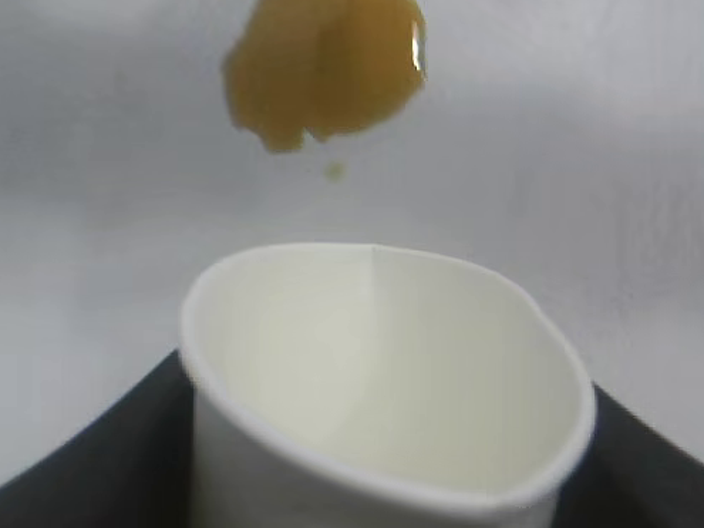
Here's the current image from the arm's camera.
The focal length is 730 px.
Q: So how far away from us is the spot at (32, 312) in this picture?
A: 20.8 cm
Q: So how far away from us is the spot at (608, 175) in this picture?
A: 20.2 cm
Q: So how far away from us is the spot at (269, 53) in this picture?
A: 21.9 cm
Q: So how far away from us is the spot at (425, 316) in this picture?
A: 13.7 cm
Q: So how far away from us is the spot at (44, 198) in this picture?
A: 21.4 cm
